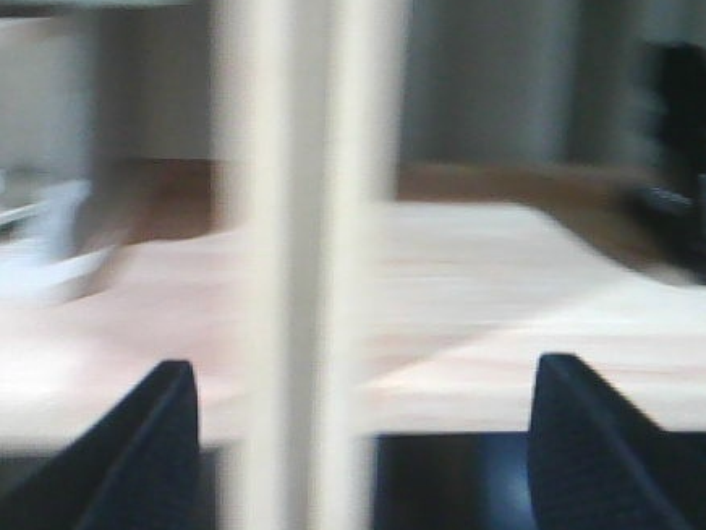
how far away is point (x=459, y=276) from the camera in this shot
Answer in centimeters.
36.3 cm
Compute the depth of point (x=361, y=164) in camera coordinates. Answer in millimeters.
205 mm
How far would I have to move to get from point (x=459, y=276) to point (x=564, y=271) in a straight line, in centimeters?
5.0 cm
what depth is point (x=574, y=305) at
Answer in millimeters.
336 mm
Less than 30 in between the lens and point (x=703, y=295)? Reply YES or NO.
YES
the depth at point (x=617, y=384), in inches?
10.9 in
